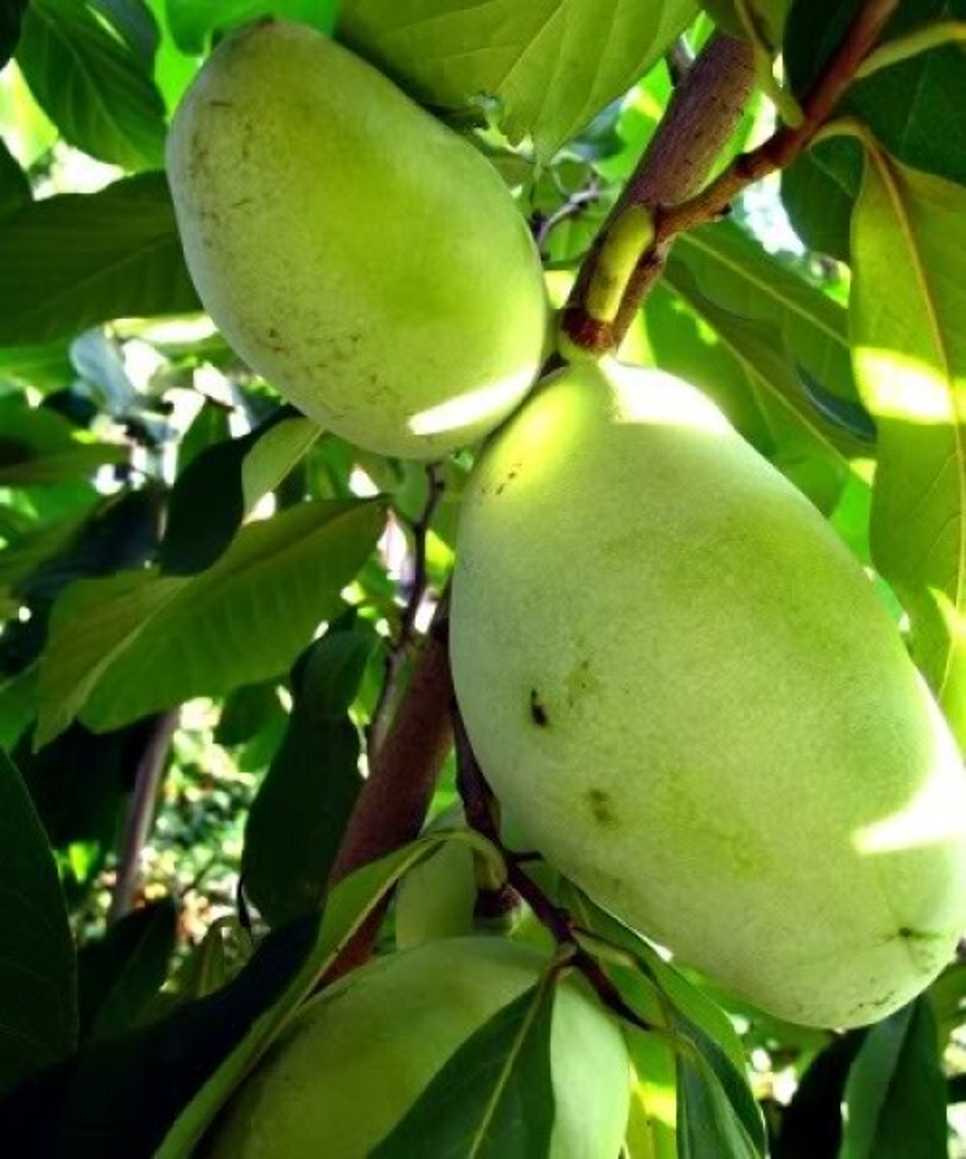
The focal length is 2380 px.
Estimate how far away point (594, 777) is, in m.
0.49
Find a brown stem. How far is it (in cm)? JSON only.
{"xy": [398, 779], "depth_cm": 61.3}
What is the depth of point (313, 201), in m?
0.51
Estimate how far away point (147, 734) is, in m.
0.97
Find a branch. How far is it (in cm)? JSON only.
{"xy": [528, 885], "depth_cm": 56.4}
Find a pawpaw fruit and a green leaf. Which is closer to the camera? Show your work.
Pawpaw fruit: pixel (352, 244), depth ≈ 51.2 cm
Green leaf: pixel (199, 621), depth ≈ 83.5 cm
Comparison: 51.2 < 83.5
Answer: pawpaw fruit
